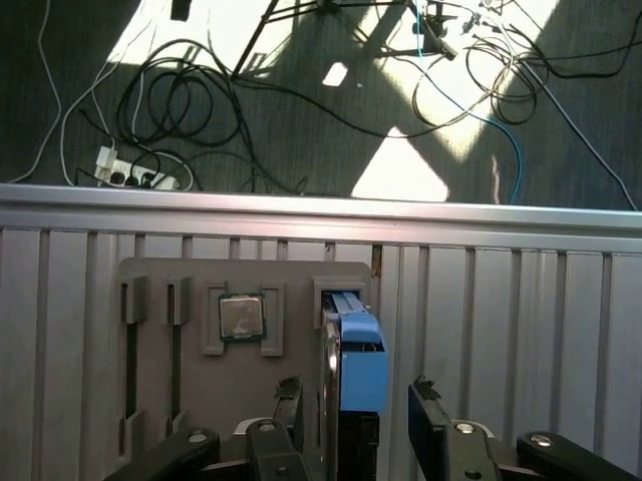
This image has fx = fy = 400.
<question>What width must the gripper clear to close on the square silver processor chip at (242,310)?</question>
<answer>Approximately 3.3cm.</answer>
